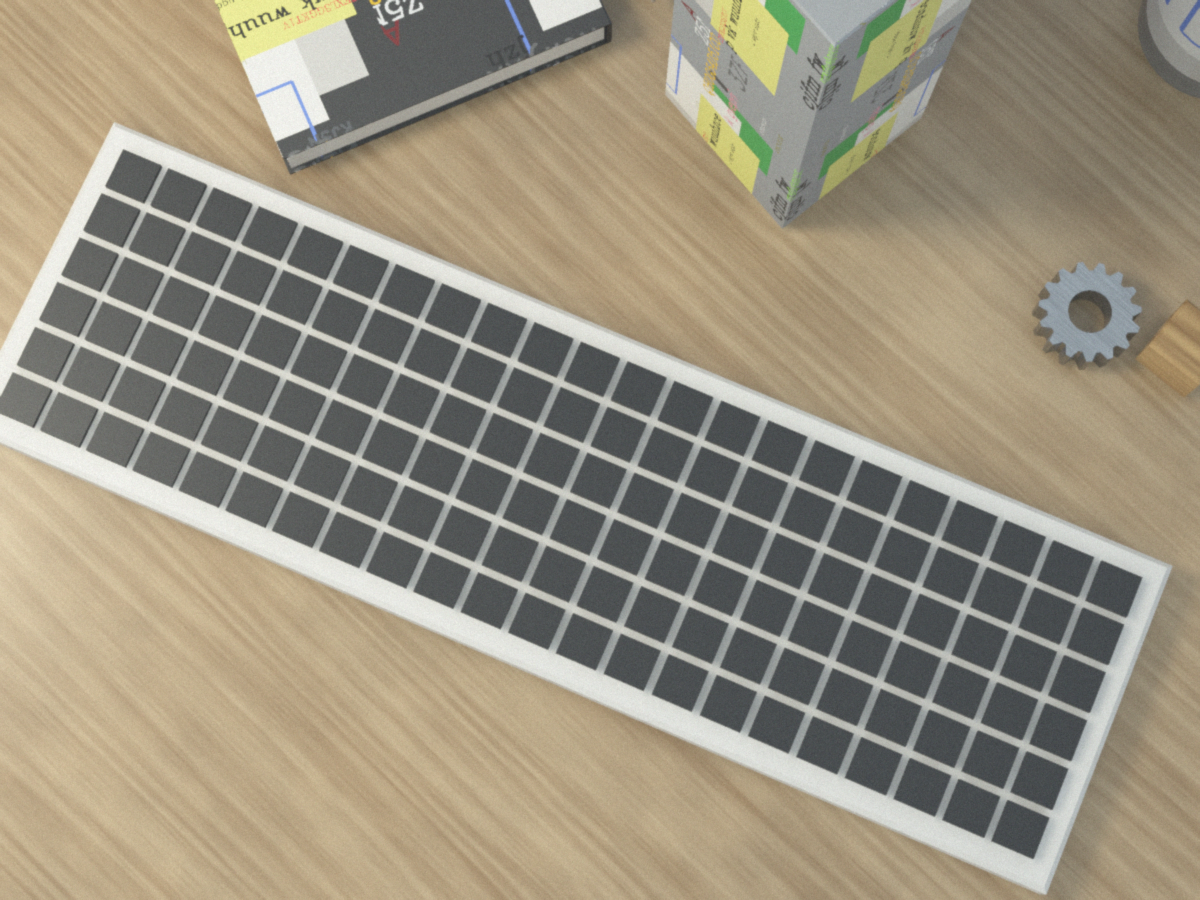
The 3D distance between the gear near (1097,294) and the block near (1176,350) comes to 38 millimetres.
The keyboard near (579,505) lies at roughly 833 millimetres from the camera.
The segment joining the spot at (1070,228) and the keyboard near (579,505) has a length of 221 millimetres.
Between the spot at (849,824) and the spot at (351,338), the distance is 258 millimetres.
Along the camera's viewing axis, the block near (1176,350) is 839 millimetres out.
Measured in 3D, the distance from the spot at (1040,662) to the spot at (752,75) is 238 millimetres.
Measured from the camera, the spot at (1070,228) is 872 millimetres away.
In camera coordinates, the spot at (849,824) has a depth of 827 millimetres.
